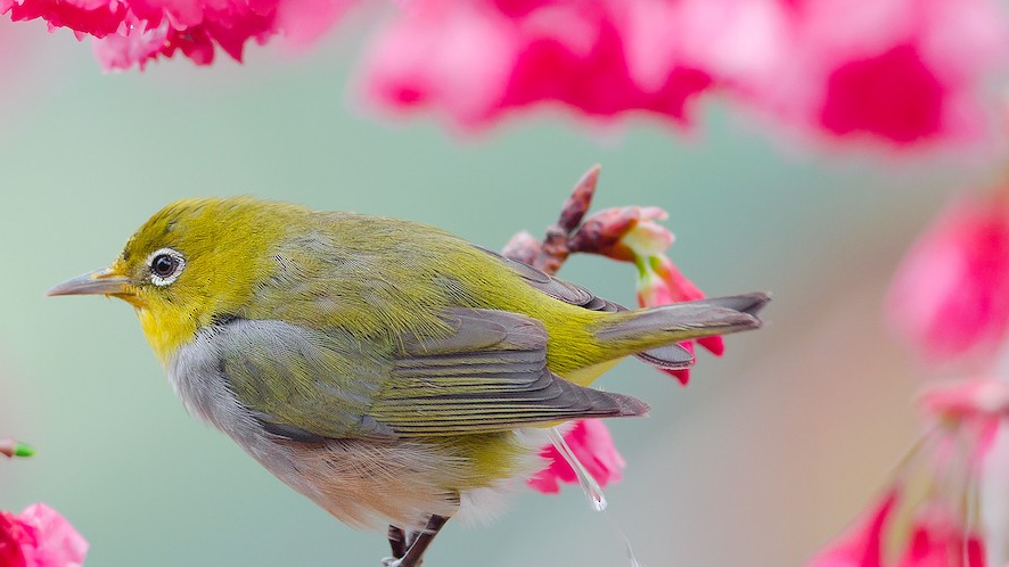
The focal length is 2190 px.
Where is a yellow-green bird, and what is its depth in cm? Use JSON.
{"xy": [383, 350], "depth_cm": 31.7}
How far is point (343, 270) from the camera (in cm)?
32.2
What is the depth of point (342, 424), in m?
0.319
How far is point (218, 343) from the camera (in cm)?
32.6
